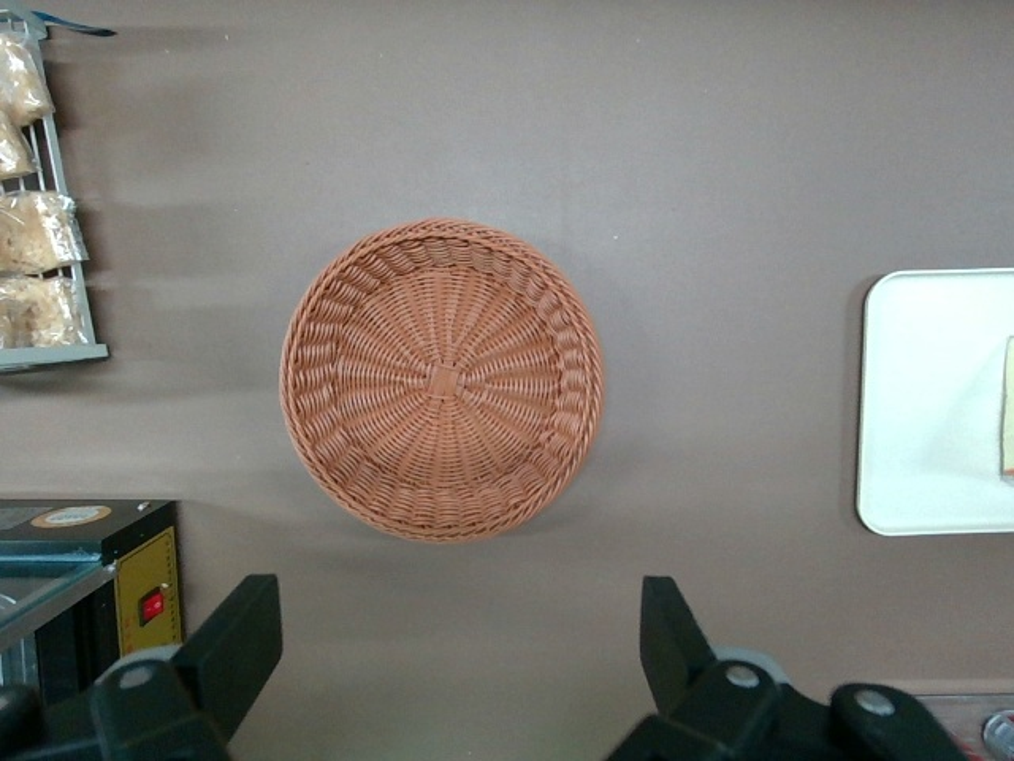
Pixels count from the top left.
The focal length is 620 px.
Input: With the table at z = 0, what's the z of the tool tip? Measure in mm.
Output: 450
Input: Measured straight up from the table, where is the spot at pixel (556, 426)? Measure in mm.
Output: 24
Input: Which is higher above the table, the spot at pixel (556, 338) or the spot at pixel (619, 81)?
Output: spot at pixel (556, 338)
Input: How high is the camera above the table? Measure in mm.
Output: 606
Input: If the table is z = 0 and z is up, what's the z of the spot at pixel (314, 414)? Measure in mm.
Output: 34
